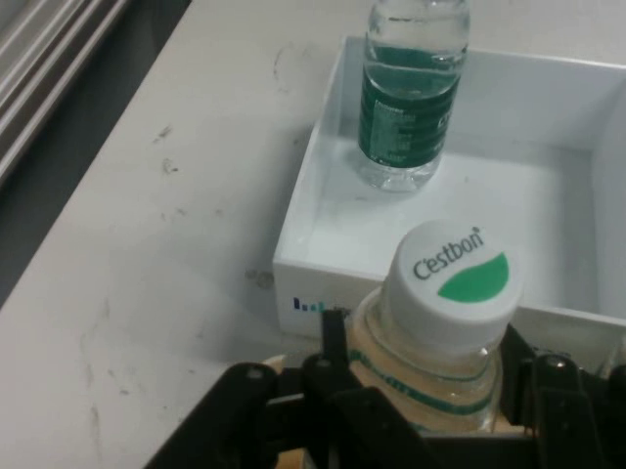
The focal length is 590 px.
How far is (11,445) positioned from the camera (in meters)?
0.33

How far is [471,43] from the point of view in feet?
1.74

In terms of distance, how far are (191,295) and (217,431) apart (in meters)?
0.28

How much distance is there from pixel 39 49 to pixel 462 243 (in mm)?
581

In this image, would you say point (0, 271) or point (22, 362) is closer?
point (22, 362)

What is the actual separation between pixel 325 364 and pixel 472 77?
33.3cm

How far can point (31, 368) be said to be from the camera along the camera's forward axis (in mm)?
358

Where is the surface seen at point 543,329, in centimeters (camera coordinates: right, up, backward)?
(11.8, -4.9, -30.5)

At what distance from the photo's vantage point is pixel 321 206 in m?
0.42

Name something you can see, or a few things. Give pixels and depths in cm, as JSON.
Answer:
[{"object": "open white box", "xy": [323, 243], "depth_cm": 40.6}]

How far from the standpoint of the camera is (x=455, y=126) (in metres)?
0.46

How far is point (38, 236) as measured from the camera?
2.304 feet

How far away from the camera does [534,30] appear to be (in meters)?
0.54

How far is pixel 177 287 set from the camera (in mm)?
389

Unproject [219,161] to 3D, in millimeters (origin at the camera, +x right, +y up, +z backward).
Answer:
(-72, 55, -453)

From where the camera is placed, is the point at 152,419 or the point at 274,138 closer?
the point at 152,419

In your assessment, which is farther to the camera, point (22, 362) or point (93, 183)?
point (93, 183)

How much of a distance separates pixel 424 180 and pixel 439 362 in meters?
0.29
